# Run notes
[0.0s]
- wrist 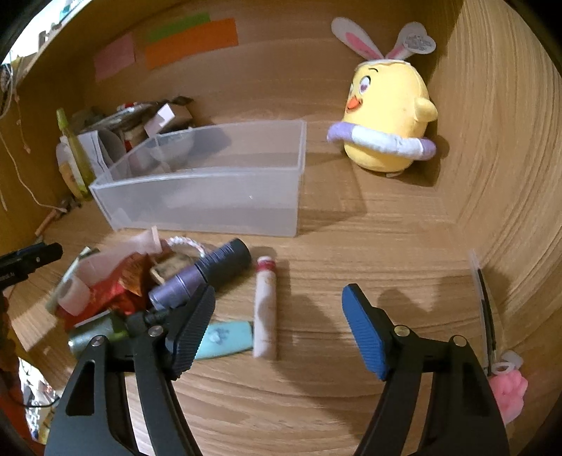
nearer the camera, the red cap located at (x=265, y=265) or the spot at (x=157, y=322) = The spot at (x=157, y=322)
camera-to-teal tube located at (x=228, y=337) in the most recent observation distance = 13 cm
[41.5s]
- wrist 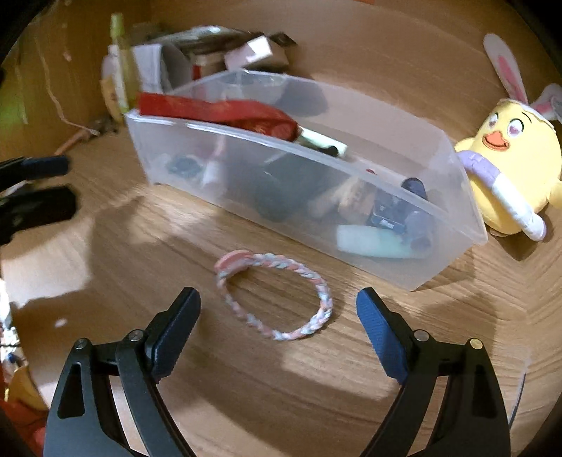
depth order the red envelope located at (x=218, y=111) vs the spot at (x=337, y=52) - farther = The spot at (x=337, y=52)
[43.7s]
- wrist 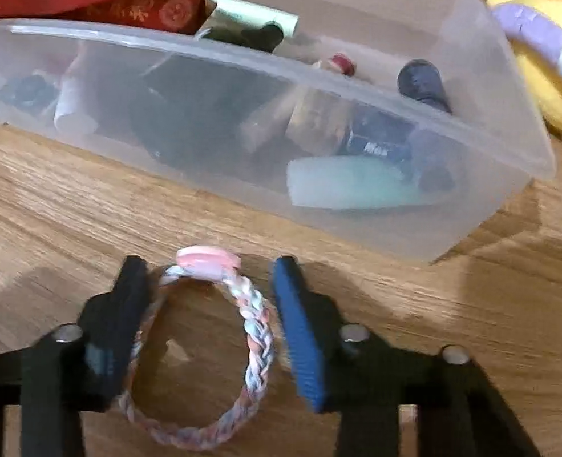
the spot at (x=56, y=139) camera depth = 15 cm
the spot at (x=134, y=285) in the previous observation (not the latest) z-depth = 13 cm
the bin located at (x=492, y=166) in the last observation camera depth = 8 cm
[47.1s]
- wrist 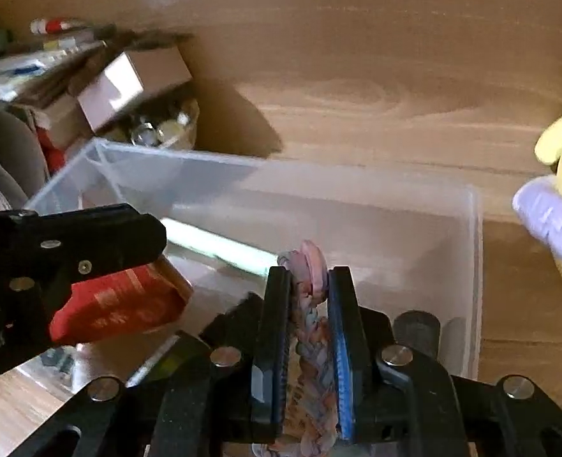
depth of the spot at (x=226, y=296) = 25 cm
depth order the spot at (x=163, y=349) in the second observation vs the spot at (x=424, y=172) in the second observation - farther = The spot at (x=424, y=172) in the second observation
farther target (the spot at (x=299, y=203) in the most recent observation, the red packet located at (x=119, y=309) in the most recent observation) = The spot at (x=299, y=203) in the most recent observation
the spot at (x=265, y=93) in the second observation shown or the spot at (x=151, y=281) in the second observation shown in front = The spot at (x=151, y=281) in the second observation shown
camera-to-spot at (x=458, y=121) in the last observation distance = 28 cm
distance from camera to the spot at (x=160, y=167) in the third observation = 14 cm
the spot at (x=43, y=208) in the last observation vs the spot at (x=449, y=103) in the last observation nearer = The spot at (x=43, y=208) in the last observation
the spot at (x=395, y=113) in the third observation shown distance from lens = 8 cm
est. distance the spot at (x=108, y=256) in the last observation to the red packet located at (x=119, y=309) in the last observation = 6 cm
